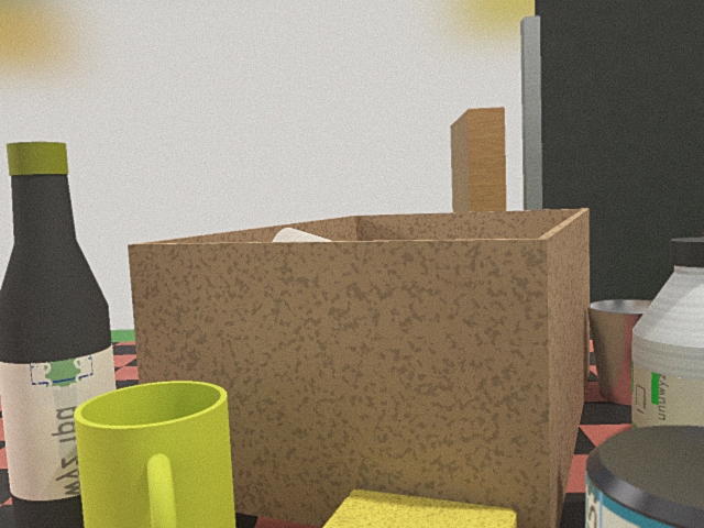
Depth-wise, of point (337, 226) and the bottle seen at (47, 340), the nearer is the bottle seen at (47, 340).
Seen from the camera, point (480, 257) lies at a depth of 33.6 centimeters.
The distance between the lens and point (530, 465) is 33.8 centimeters.
Of point (464, 462) and point (232, 239), the lower depth value goes to point (464, 462).
